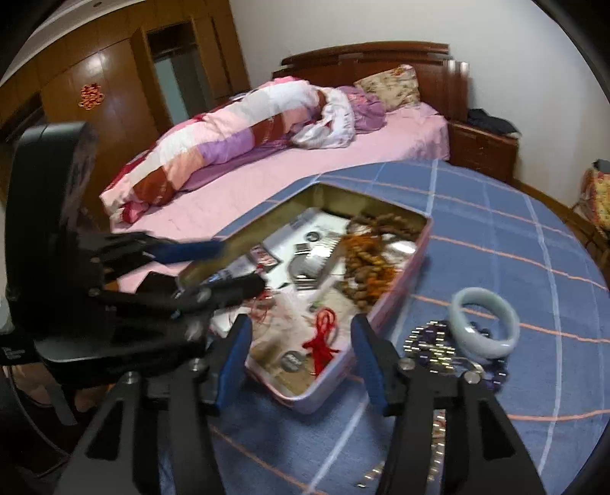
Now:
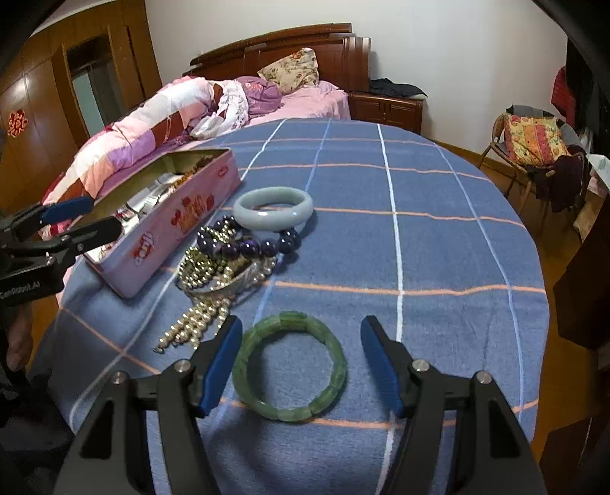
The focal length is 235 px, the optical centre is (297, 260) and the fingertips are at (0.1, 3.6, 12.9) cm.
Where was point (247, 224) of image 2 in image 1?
[467, 344]
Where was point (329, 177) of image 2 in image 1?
[509, 273]
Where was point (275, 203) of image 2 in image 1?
[474, 304]
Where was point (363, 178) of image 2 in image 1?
[535, 280]
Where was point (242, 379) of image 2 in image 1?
out of view
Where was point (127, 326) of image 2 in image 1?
[309, 453]
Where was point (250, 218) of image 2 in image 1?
[472, 337]
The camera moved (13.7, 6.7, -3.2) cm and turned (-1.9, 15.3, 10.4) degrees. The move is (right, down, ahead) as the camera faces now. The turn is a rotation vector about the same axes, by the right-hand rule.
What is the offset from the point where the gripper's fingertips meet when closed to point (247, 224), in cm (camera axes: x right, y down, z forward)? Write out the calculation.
Match in image 1: (467, 344)
Lens distortion: too large to triangulate
Depth by eye ~ 18.4 cm
Right of the camera = (x - centre x) * depth / focal length = (247 - 297) * 18.4 / 235 = -3.9 cm
Down from the camera = (y - centre y) * depth / focal length = (224 - 260) * 18.4 / 235 = -2.8 cm
From the fingertips = (right, down, depth) - fingertips = (-3.9, -2.8, 18.4) - (0.1, 3.6, 12.9) = (-4.0, -6.4, 5.5) cm
Between the fingers? no
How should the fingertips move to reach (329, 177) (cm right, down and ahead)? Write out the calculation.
Match in image 1: (509, 273)
Lens distortion: too large to triangulate
Depth by eye ~ 25.6 cm
Right of the camera ~ 3.8 cm
Down from the camera ~ -9.6 cm
From the fingertips = (right, down, depth) - fingertips = (3.8, -9.6, 25.6) - (0.1, 3.6, 12.9) = (3.7, -13.2, 12.7) cm
Between the fingers? no
